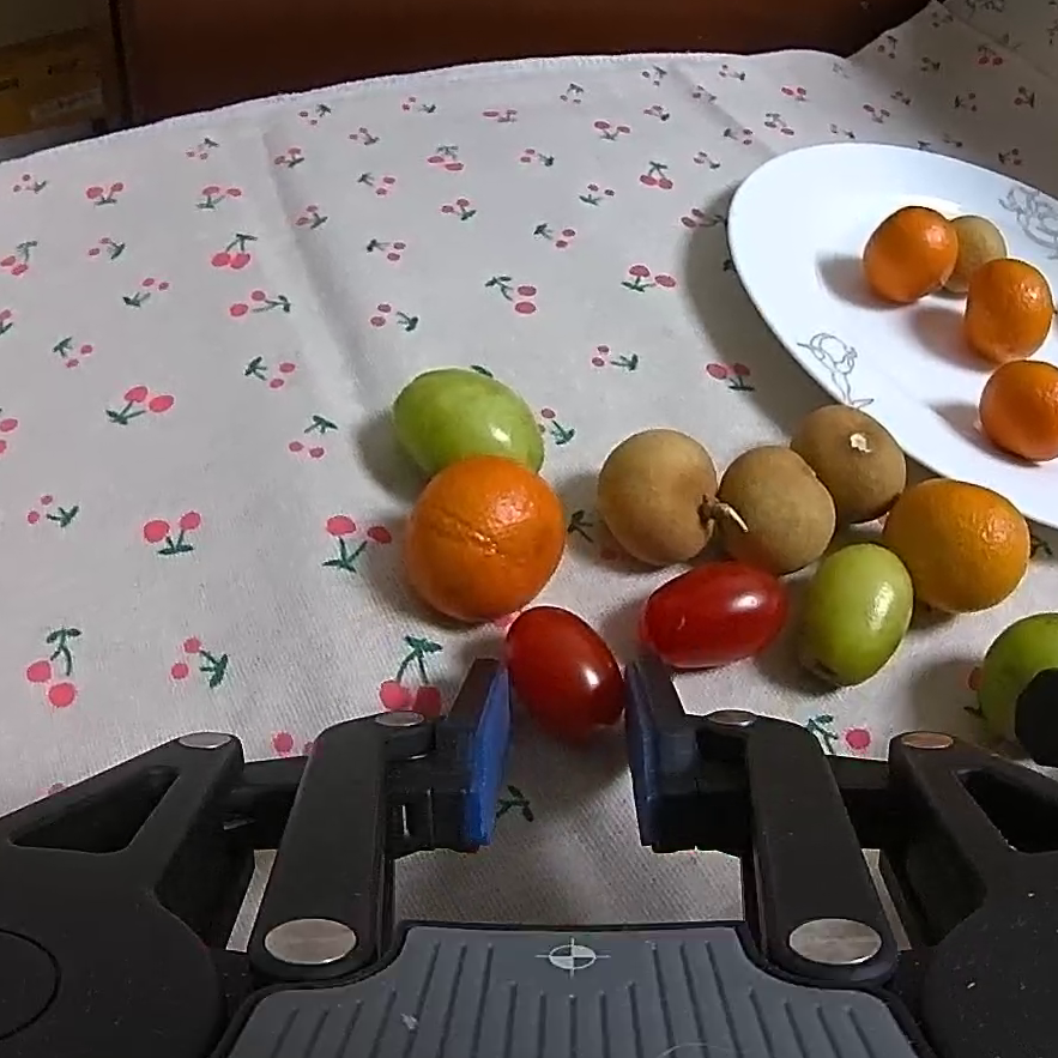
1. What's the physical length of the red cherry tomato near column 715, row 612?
1.3 in
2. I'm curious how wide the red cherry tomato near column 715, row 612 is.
0.8 in
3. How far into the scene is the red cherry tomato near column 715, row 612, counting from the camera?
7.0 in
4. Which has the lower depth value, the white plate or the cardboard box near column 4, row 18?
the white plate
